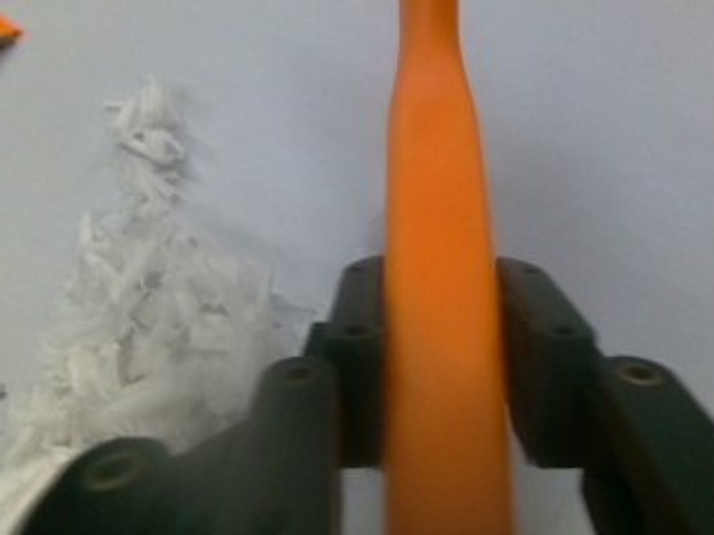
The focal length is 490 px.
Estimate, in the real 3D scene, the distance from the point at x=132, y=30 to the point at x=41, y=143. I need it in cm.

6.7 centimeters

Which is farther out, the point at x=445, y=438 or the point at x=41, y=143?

the point at x=41, y=143

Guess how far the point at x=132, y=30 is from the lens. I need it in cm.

23.0 centimeters

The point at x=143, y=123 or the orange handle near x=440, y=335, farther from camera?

the point at x=143, y=123

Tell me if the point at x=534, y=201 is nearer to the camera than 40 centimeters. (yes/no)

yes

